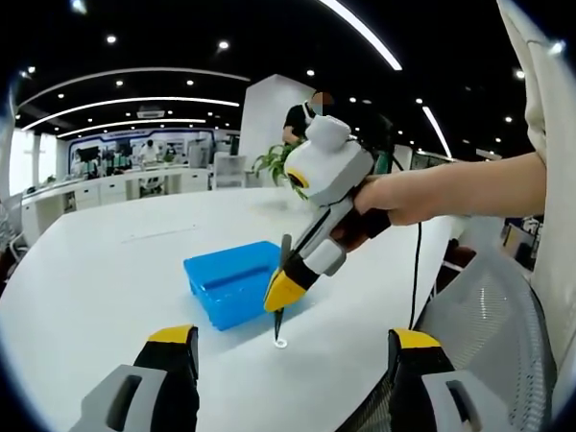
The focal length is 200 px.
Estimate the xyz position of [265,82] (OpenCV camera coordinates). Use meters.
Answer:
(-0.401, -2.292, 2.895)

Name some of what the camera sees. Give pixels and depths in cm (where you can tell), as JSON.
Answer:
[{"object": "office chair", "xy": [476, 318]}, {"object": "container", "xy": [231, 280], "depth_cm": 32.2}]

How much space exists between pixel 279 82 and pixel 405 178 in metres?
3.36

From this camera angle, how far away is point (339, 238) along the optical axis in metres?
0.18

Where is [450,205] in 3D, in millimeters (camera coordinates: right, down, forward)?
(158, -13, 151)

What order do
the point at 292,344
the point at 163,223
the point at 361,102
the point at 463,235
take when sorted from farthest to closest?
the point at 361,102, the point at 463,235, the point at 163,223, the point at 292,344

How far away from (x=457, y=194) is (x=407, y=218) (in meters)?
0.06

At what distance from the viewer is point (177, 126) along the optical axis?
4.45 meters

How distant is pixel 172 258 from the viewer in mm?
373

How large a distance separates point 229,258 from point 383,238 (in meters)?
0.50

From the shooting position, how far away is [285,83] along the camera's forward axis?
2796mm

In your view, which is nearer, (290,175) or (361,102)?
(290,175)

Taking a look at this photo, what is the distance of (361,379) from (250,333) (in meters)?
0.15

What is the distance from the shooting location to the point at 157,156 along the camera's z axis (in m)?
4.21

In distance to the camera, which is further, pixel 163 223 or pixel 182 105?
pixel 182 105

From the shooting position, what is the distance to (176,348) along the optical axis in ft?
0.22

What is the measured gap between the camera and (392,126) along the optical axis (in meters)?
1.68

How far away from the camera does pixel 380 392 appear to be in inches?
5.77
